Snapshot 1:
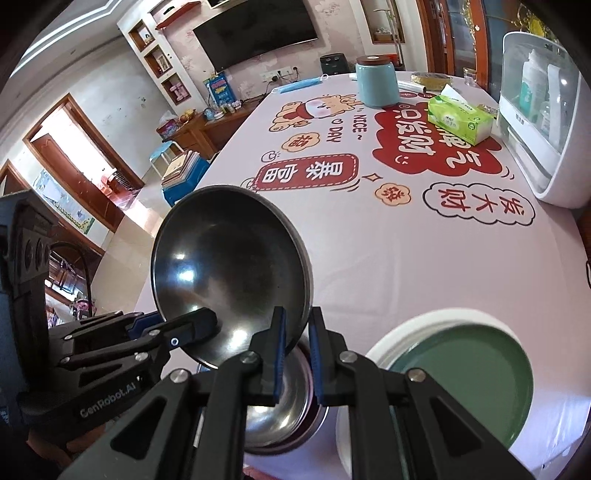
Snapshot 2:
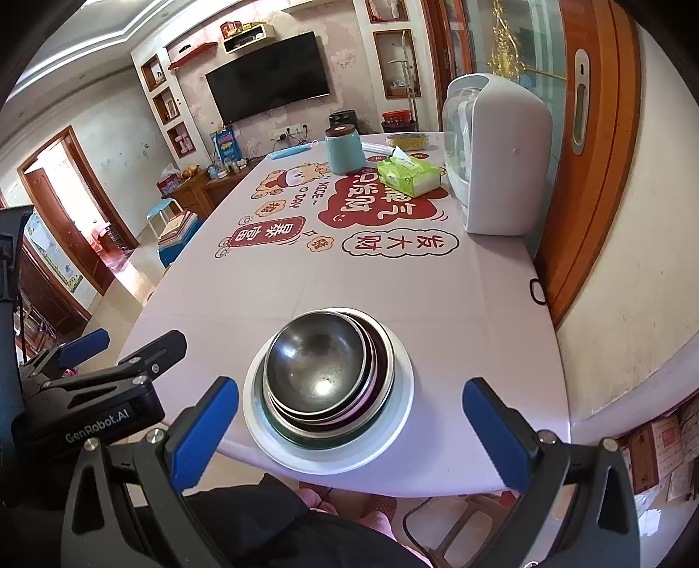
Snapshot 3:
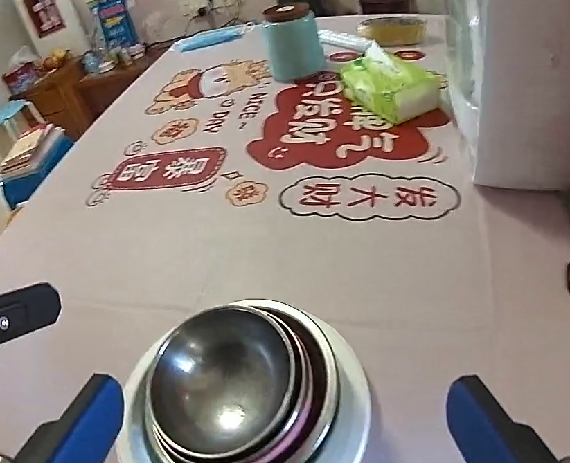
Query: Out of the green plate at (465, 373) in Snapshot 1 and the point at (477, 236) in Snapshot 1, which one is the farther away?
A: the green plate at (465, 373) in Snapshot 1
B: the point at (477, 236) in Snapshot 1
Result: B
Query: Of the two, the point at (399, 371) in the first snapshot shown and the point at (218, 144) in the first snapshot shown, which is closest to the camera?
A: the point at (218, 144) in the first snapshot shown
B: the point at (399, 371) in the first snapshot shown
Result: B
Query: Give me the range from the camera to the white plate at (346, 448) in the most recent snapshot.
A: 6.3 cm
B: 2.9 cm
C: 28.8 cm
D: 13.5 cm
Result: C
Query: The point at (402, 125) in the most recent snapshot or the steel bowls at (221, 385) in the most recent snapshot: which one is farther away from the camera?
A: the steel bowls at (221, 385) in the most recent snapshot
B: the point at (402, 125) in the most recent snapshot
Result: B
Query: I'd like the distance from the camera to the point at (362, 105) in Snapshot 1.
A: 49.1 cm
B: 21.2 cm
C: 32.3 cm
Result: A
